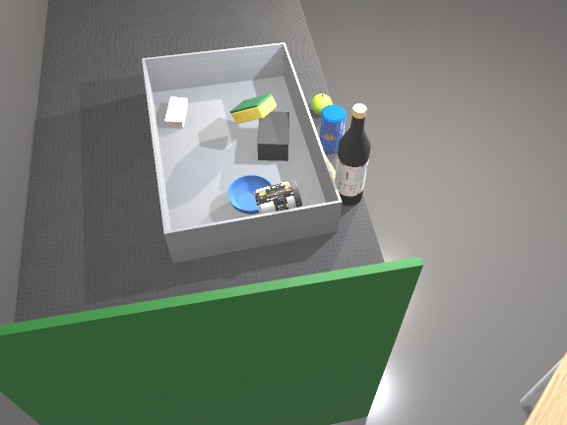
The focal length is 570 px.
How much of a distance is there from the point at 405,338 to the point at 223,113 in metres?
1.040

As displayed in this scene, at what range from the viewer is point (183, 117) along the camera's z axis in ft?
5.274

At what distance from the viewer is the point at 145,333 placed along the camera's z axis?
1116 mm

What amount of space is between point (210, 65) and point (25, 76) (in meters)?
0.485

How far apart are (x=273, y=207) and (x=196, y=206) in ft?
0.753

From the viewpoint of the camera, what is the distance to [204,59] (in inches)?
64.56

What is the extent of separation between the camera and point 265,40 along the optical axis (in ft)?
6.076

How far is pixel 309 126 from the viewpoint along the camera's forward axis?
1487mm

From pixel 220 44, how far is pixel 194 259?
2.634 feet

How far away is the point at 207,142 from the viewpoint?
1.577 m

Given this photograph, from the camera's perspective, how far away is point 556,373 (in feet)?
4.859

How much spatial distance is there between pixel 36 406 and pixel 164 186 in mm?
570

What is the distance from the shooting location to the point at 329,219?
1.350 m

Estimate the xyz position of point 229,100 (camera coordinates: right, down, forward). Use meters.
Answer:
(-0.155, -0.325, 1.677)

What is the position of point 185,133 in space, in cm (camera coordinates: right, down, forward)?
(-26.7, -21.8, 159.7)

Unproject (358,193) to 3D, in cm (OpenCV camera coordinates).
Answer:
(18.9, -4.8, 141.4)

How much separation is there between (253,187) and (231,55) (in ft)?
1.416

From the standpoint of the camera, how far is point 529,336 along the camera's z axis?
2033mm
